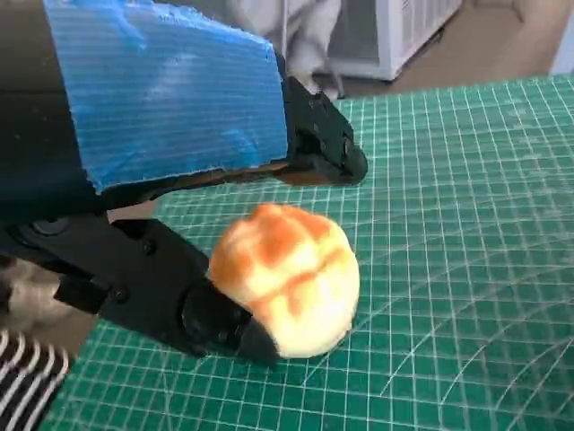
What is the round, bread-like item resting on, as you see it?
It is on the green gridded mat.
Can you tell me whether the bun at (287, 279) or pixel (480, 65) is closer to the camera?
bun at (287, 279)
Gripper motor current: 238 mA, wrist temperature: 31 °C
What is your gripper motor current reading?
238 mA
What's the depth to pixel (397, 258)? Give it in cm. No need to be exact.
19
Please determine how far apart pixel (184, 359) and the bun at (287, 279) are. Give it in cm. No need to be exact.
8
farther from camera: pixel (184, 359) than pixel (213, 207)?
No
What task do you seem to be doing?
Picking up a bun
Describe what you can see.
A black gripper with blue tape on it is reaching around a round, golden-brown bun on a green mat with a white grid.
